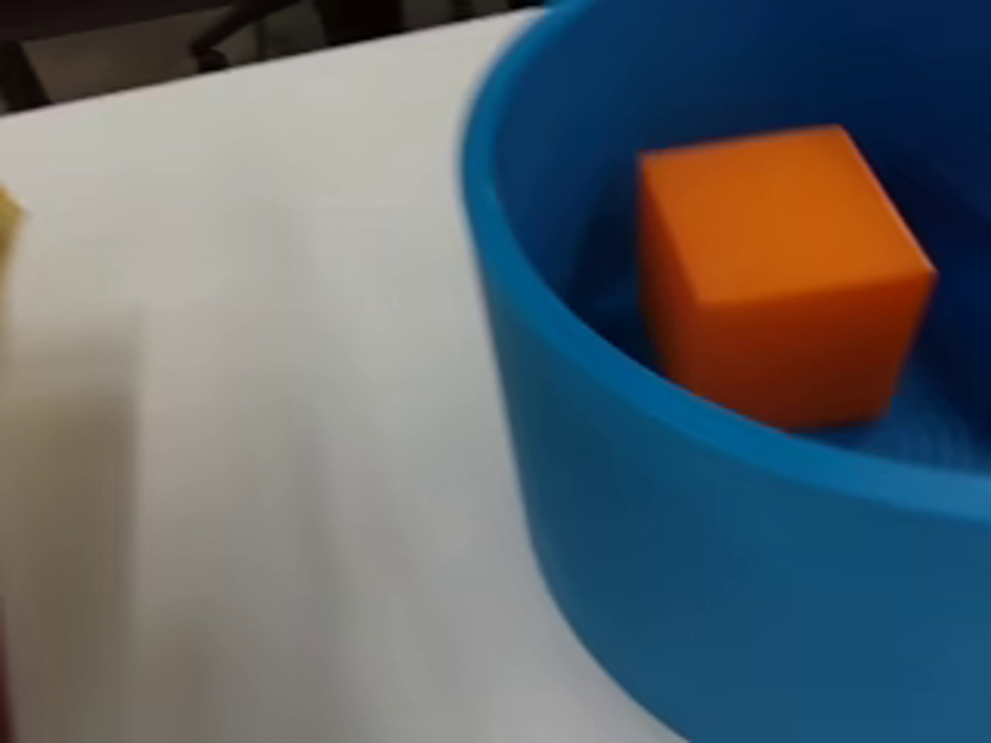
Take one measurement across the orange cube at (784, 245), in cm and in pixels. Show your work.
Physical size ≈ 7.5 cm
Edge pixels: (776, 131), (798, 427)
Size in pixels = √((798 - 776)² + (427 - 131)²) = 297 px
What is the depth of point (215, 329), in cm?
30.2
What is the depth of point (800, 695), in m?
0.166
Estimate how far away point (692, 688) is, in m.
0.187
